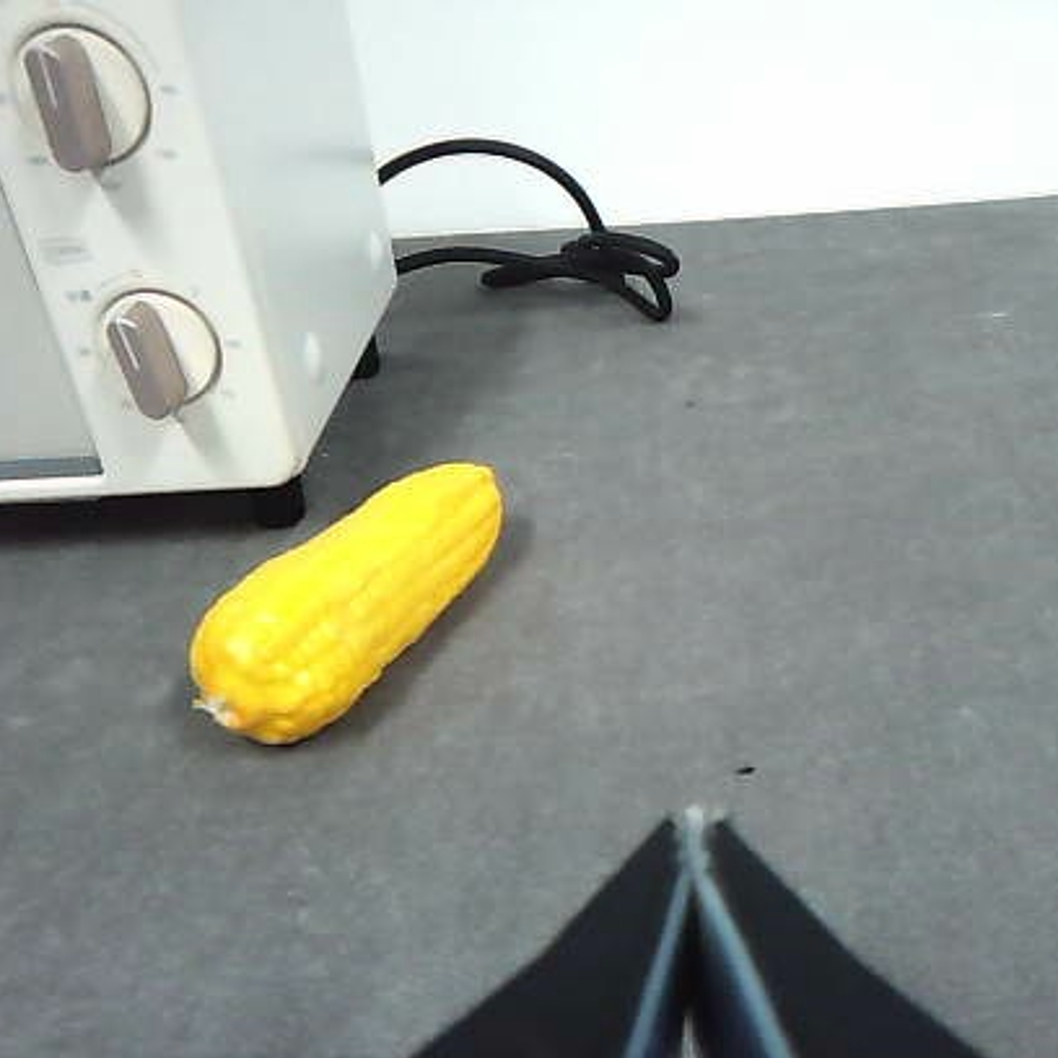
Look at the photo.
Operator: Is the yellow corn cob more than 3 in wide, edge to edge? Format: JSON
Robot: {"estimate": false}
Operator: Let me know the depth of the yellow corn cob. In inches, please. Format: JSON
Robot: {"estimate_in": 12.9}
